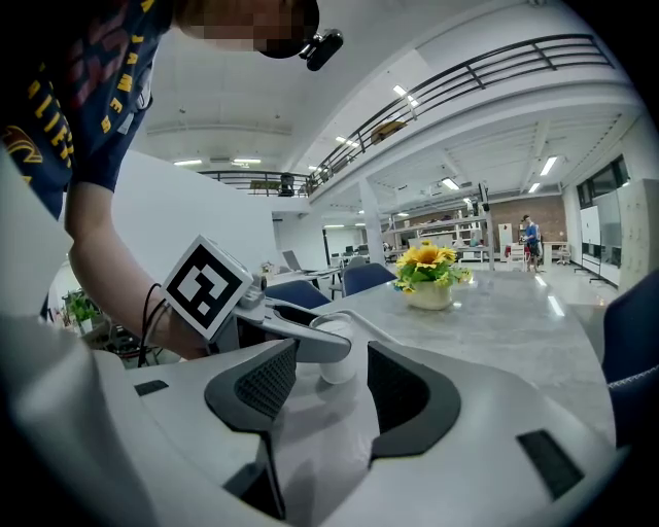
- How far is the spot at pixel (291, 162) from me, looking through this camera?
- Its depth is about 5075 millimetres.
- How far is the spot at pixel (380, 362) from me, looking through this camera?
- Its depth is about 83 millimetres.
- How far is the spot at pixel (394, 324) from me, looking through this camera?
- Its depth is about 328 millimetres.
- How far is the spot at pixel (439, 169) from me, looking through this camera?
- Its depth is about 2945 millimetres.
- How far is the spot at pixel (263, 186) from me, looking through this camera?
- Its depth is about 4059 millimetres.
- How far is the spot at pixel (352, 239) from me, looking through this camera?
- Its depth is about 6245 millimetres.
